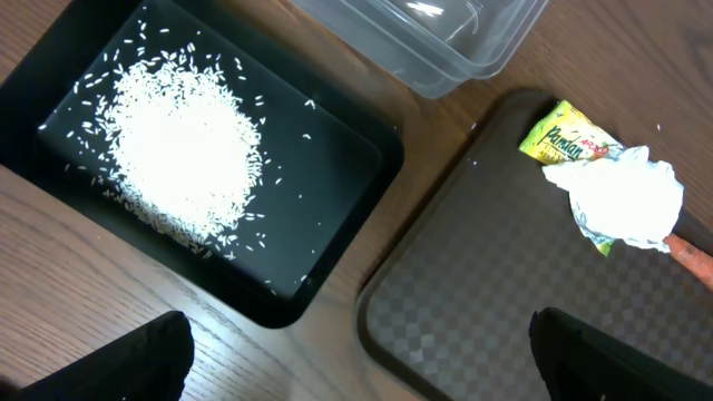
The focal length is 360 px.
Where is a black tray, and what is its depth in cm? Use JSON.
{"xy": [338, 167], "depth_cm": 32.5}
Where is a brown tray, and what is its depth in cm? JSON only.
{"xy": [494, 260], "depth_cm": 34.0}
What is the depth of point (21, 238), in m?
0.289
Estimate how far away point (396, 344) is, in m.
0.325
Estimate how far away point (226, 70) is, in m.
0.313
